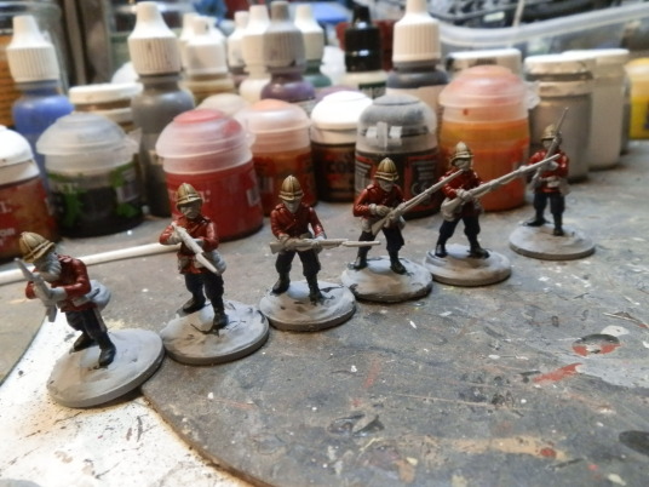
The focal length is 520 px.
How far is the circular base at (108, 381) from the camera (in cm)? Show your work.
Opposite edges: (50, 396), (162, 341)
Real size ≈ 2.8 cm
Size in the image = sqrt((162 - 50)^2 + (396 - 341)^2) = 125 px
Distance from the camera = focal length * real size / size in the image = 520 * 2.8 / 125 = 11.6 cm
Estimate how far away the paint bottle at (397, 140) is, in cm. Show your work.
Opposite edges: (406, 94), (406, 218)
Real size ≈ 4.7 cm
Size in the image = 218 - 94 = 124 px
Distance from the camera = focal length * real size / size in the image = 520 * 4.7 / 124 = 19.7 cm
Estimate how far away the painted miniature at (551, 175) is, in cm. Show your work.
Opposite edges: (558, 131), (553, 235)
Real size ≈ 3.2 cm
Size in the image = sqrt((558 - 553)^2 + (235 - 131)^2) = 104 px
Distance from the camera = focal length * real size / size in the image = 520 * 3.2 / 104 = 16.0 cm
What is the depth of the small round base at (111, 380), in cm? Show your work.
Opposite edges: (50, 396), (162, 341)
Real size ≈ 2.8 cm
Size in the image = sqrt((162 - 50)^2 + (396 - 341)^2) = 125 px
Distance from the camera = focal length * real size / size in the image = 520 * 2.8 / 125 = 11.6 cm
